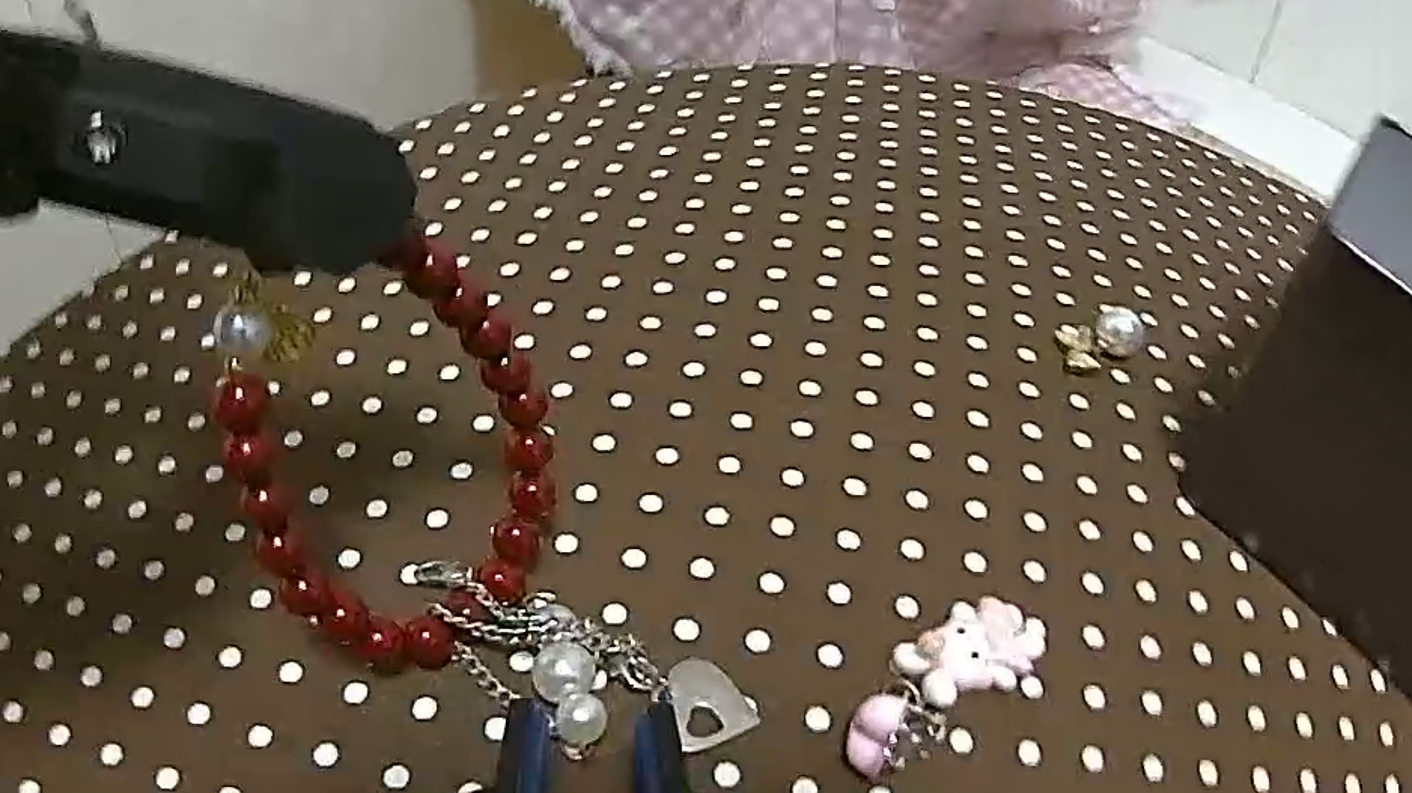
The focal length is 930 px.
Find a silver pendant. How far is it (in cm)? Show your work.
Position in the image: (715, 712)
Edges: (697, 656), (724, 745)
Apparent size = √((724 - 697)² + (745 - 656)²) = 93 px
True size ≈ 1.5 cm
Depth = focal length × true size / apparent size = 930 × 1.5 / 93 = 15.0 cm
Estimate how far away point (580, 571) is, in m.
0.155
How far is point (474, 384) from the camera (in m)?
0.183
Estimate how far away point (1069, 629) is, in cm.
14.4
